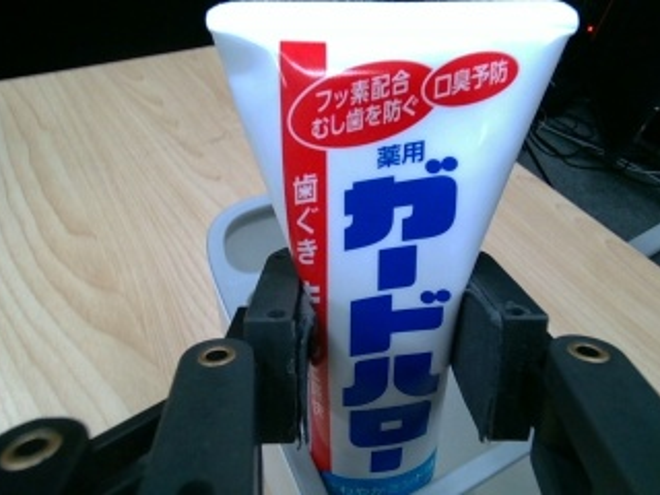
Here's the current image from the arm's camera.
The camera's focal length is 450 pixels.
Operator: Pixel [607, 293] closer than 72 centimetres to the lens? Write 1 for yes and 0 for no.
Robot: 1
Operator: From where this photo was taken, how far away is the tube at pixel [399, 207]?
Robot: Roughly 6.9 centimetres
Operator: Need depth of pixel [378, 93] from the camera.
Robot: Roughly 6.1 centimetres
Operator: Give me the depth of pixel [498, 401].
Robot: Roughly 7.5 centimetres
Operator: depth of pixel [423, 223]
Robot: Roughly 7.2 centimetres
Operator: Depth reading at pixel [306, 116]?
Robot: Roughly 6.2 centimetres
